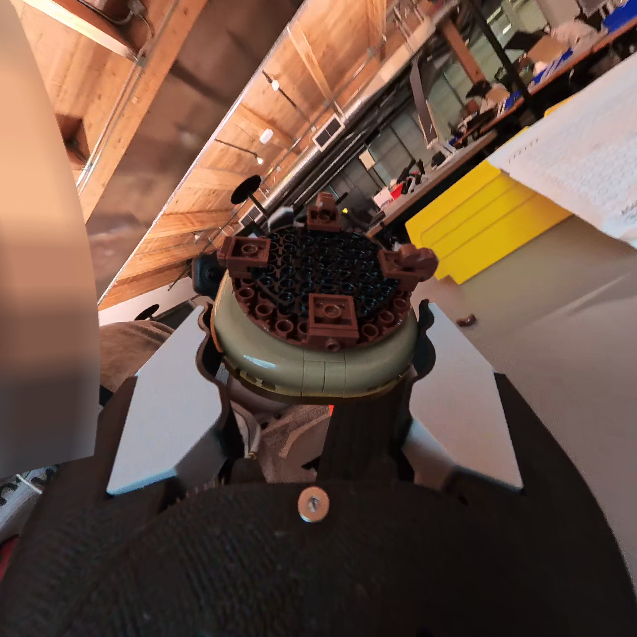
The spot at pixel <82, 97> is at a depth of 251.9 cm.
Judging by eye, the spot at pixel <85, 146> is 283.4 cm from the camera.
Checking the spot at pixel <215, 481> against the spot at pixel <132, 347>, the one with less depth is the spot at pixel <215, 481>.
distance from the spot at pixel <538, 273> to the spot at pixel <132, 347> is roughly 51.0 cm
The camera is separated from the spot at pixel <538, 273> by 29.2 cm.
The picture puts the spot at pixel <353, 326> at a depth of 9.4 cm.
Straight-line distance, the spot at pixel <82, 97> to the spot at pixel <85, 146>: 48.4 cm.
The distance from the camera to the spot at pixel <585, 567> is 4.6 cm.
